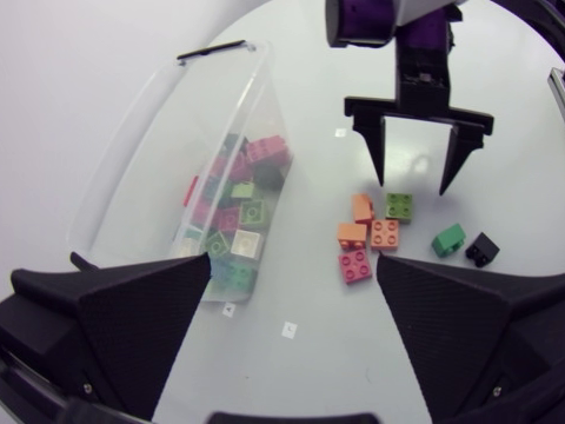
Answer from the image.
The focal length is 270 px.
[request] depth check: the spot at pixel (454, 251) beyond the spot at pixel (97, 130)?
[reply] No.
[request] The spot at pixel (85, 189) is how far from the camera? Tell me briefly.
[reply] The depth is 248 mm.
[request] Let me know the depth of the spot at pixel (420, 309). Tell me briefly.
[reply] 71 mm from the camera.
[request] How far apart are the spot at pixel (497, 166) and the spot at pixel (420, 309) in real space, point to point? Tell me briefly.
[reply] Roughly 339 mm.
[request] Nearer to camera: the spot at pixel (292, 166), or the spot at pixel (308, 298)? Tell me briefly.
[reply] It's the spot at pixel (308, 298).
